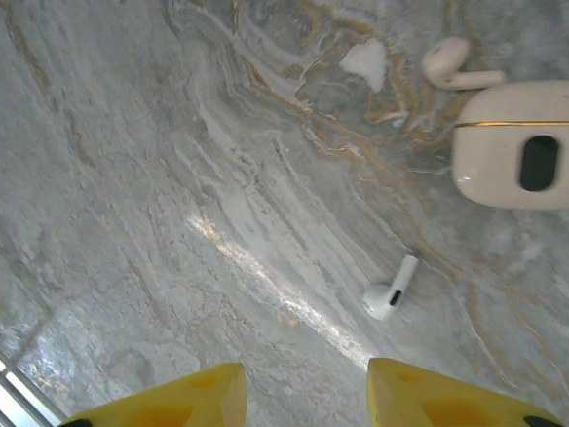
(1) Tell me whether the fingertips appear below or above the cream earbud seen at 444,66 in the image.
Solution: below
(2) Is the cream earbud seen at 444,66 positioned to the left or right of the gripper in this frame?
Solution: right
